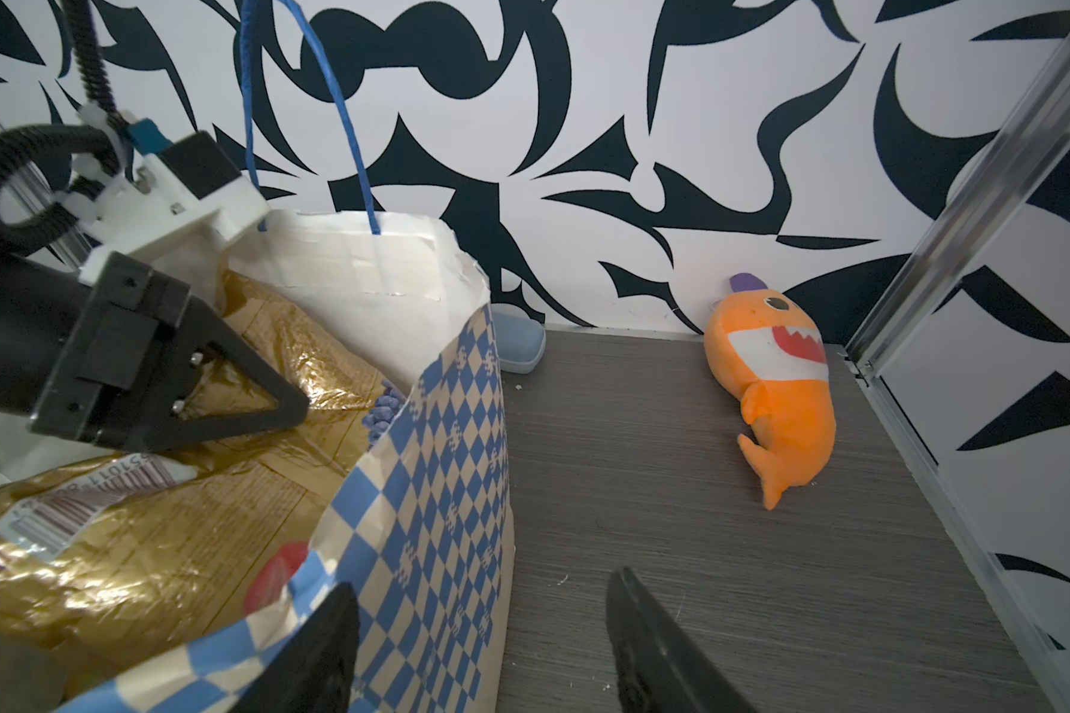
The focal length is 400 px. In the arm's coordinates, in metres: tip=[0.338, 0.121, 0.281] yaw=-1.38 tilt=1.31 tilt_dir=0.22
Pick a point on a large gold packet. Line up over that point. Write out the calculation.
Large gold packet: at (139, 542)
Going straight down, the gripper lands: below the picture
Offset right in the picture ~ -0.162 m
Offset up in the picture ~ 0.043 m
Picture right, in the arm's axes = (cos(yaw), sin(yaw)) = (cos(-1.38), sin(-1.38)) = (0.190, -0.982)
Picture up, in the arm's axes = (-sin(yaw), cos(yaw)) = (0.982, 0.190)
Move = offset right * picture right + offset up * picture up = -0.162 * (0.190, -0.982) + 0.043 * (0.982, 0.190) = (0.011, 0.167) m
Target = tip + move = (0.338, 0.121) + (0.011, 0.167) = (0.349, 0.288) m
Distance to move = sqrt(0.011**2 + 0.167**2) = 0.167 m
Lined up before moving (within 0.02 m)? 0.167 >= 0.02, so no
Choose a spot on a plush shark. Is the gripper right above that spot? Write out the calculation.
Plush shark: at (773, 379)
Going straight down, the gripper lands: below the picture
Offset right in the picture ~ 0.260 m
Offset up in the picture ~ 0.247 m
Picture right, in the arm's axes = (cos(yaw), sin(yaw)) = (cos(-1.38), sin(-1.38)) = (0.190, -0.982)
Picture up, in the arm's axes = (-sin(yaw), cos(yaw)) = (0.982, 0.190)
Move = offset right * picture right + offset up * picture up = 0.260 * (0.190, -0.982) + 0.247 * (0.982, 0.190) = (0.292, -0.208) m
Target = tip + move = (0.338, 0.121) + (0.292, -0.208) = (0.630, -0.087) m
Distance to move = sqrt(0.292**2 + (-0.208)**2) = 0.359 m
Lined up (within 0.02 m)? 0.359 >= 0.02, so no
